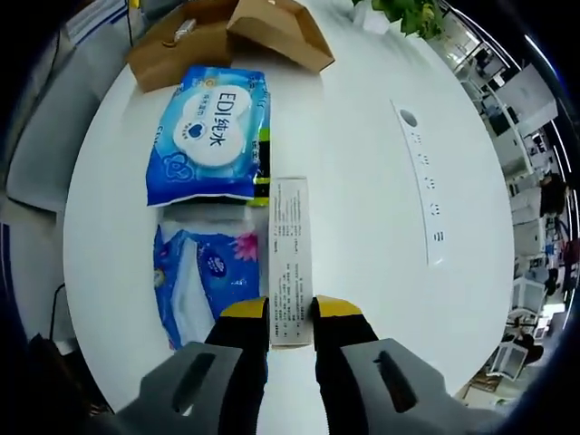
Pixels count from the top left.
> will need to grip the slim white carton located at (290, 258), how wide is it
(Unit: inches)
Somewhere near 1.0 in.
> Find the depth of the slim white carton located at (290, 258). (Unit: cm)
Its depth is about 11.8 cm.
